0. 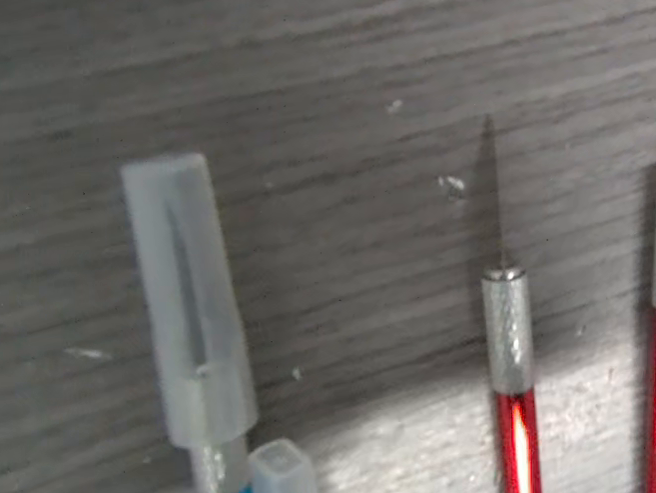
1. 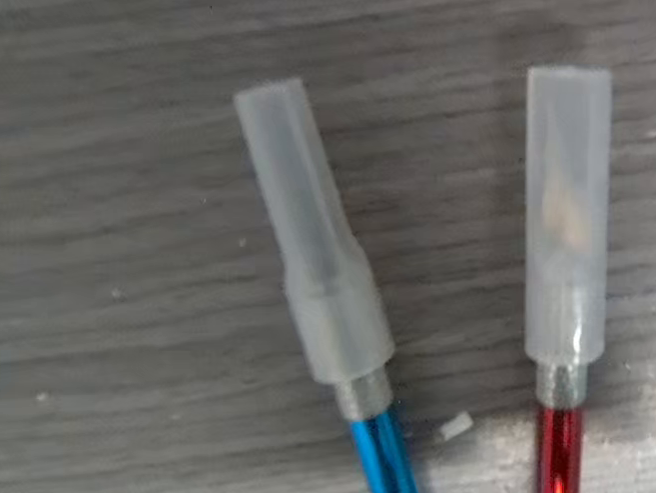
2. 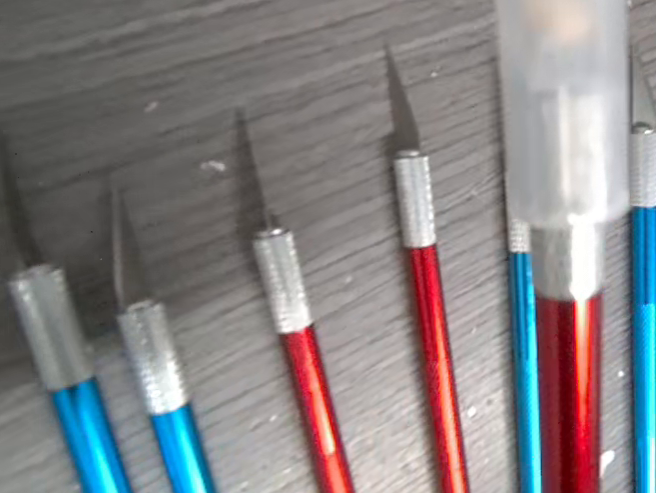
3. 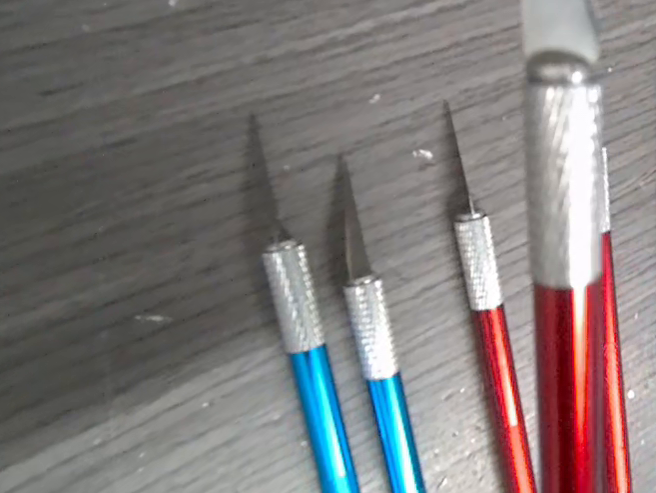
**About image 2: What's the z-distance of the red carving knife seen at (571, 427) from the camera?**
Around 5.8 cm.

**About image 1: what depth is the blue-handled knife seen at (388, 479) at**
Looks like 10.8 cm.

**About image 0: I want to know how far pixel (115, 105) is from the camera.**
It's roughly 11.1 cm from the lens.

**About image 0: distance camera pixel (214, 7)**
The depth is 10.8 cm.

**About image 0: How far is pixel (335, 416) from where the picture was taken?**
It's about 12.1 cm away.

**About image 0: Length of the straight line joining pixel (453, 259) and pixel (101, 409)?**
5.9 cm

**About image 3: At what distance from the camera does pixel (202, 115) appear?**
Depth: 14.2 cm.

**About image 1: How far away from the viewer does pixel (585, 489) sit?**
Maybe 10.9 cm.

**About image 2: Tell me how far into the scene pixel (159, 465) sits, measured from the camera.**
It's roughly 15.6 cm from the lens.

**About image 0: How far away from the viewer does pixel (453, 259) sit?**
It's about 11.4 cm away.

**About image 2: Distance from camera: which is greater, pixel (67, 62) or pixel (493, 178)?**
Pixel (493, 178), it's more distant.

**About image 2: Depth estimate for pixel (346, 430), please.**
16.5 cm or so.

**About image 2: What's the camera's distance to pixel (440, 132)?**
Roughly 16.2 cm.

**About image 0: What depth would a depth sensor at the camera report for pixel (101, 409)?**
Its depth is about 12.2 cm.

